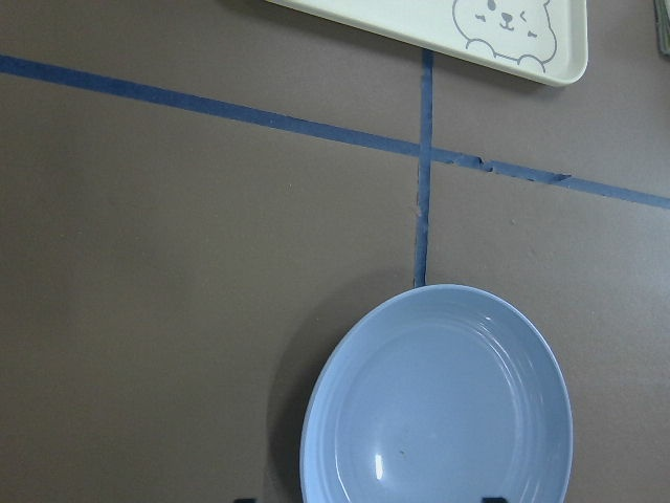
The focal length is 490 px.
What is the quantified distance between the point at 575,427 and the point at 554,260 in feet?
0.427

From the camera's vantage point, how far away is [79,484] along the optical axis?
25.1 cm

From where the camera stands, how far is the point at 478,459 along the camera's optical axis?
13.18 inches

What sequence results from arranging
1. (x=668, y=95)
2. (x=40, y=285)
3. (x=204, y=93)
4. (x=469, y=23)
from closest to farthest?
(x=40, y=285) → (x=204, y=93) → (x=469, y=23) → (x=668, y=95)

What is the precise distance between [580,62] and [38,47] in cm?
39.6

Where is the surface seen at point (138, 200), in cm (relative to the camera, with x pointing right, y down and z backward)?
(-11.1, -3.0, -27.6)

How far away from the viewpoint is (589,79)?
0.423 metres

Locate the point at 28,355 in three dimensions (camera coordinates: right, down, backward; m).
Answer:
(-0.157, 0.052, -0.249)

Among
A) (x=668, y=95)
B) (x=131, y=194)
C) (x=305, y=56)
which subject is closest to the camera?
(x=131, y=194)

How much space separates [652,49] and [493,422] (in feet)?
1.260

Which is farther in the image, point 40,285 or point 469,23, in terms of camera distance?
point 469,23

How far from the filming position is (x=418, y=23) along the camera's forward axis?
35.5cm

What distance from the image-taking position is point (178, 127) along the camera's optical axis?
0.288m

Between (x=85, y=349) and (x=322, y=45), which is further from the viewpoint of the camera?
(x=322, y=45)

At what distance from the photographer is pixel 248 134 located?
0.303 metres

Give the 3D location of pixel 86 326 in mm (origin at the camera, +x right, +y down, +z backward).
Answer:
(-133, 38, -260)

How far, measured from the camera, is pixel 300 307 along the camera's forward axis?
305mm

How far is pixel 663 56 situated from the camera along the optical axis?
46.4 centimetres

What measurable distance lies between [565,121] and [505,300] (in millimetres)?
165

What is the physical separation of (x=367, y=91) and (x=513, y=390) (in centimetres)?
23.7

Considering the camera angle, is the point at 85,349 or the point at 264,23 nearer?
the point at 85,349

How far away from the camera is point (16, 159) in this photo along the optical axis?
0.255 meters

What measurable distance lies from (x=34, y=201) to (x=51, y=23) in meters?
0.101
